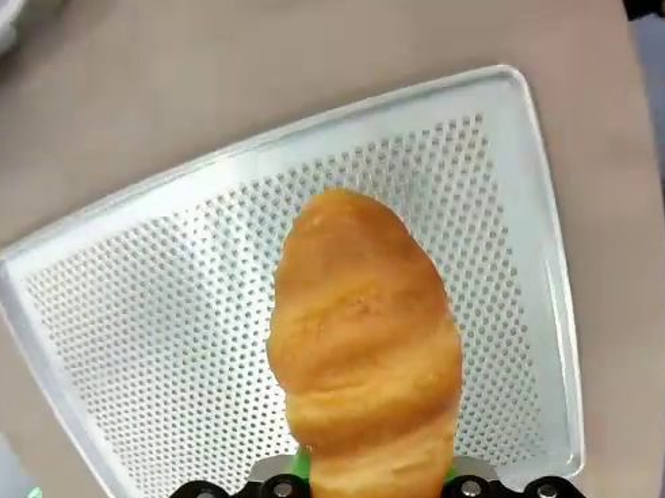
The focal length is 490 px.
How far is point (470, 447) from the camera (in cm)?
35.6
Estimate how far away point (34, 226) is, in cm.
30.1
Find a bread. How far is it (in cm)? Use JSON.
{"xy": [365, 341], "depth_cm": 10.0}
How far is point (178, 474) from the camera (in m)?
0.38
